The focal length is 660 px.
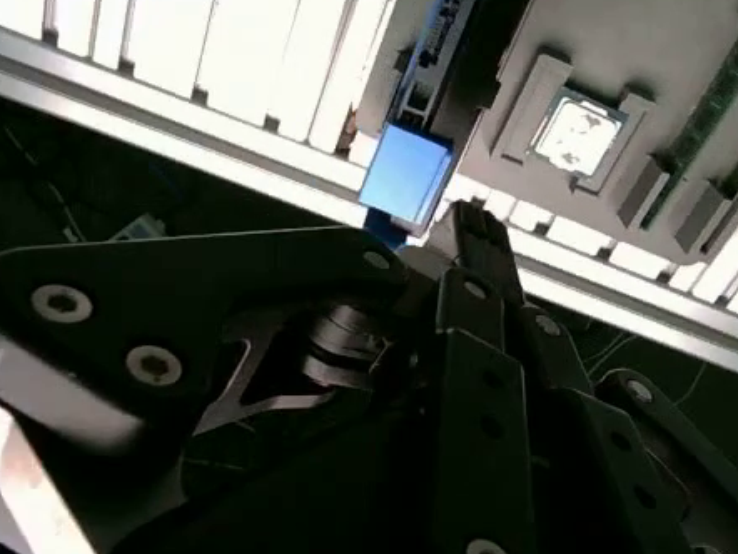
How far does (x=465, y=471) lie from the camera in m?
0.07

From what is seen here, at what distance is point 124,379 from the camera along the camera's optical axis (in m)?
0.07

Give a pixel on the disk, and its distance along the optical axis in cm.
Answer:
(448, 35), 17.9 cm

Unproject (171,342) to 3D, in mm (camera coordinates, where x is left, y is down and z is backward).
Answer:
(23, 8, -79)

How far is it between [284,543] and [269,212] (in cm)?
125.0

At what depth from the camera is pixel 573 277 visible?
1.257 ft

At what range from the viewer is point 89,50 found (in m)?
0.35

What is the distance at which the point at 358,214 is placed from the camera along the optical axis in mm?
375

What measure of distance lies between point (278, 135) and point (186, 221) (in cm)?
100.9

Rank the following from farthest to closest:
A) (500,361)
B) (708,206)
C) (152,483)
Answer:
(708,206) > (500,361) > (152,483)

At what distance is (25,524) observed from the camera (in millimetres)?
76

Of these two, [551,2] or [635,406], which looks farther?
[551,2]

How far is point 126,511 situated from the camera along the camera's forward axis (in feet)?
0.23

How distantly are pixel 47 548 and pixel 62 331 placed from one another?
0.02 metres

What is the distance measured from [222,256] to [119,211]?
1.32m

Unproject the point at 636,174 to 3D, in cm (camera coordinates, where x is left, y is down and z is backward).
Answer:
(-14.0, -5.4, -33.6)

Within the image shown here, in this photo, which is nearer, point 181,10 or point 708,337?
point 181,10

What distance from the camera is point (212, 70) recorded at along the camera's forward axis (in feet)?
1.14
